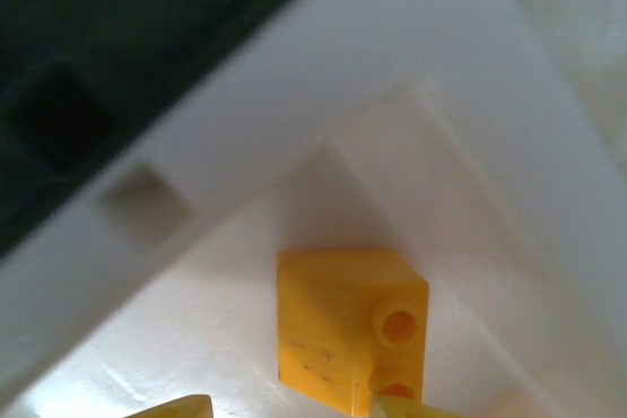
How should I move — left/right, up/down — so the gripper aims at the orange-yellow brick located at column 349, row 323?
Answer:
Right by 0.5 inches, then up by 0.7 inches.
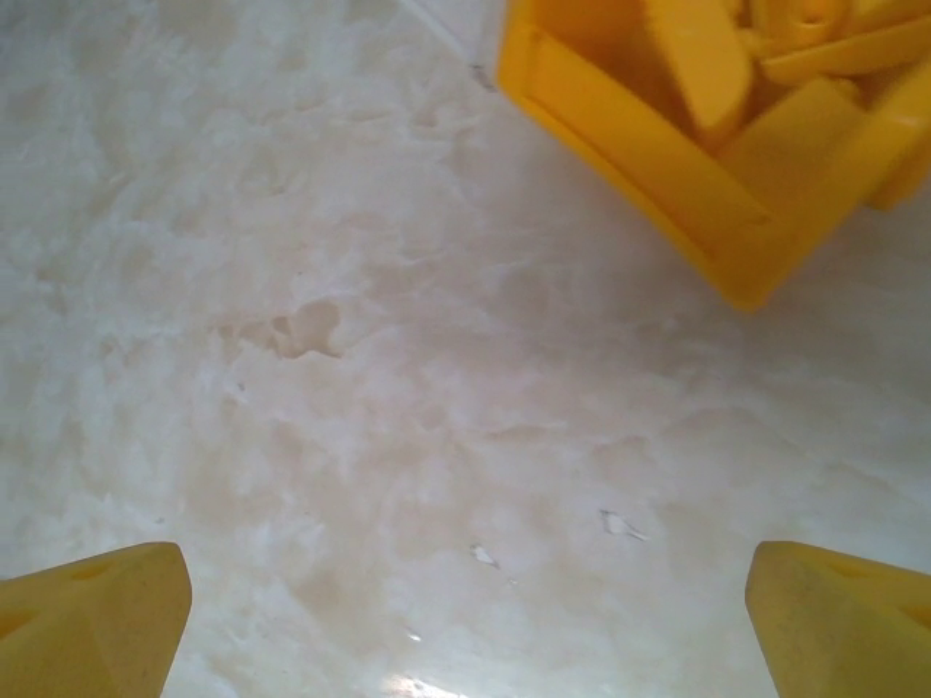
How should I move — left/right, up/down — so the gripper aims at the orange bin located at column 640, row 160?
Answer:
Right by 2.0 inches, then up by 2.0 inches.
